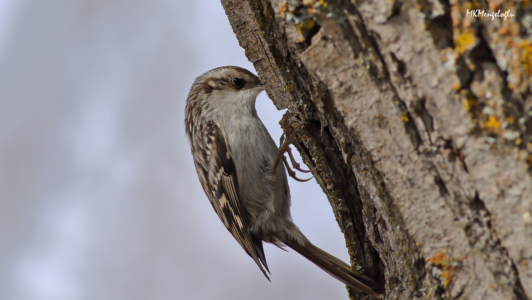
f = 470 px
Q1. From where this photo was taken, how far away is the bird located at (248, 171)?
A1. That's 19.6 cm.

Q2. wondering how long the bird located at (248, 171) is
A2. It comes to about 12.0 cm.

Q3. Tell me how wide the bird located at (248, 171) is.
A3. 4.7 cm wide.

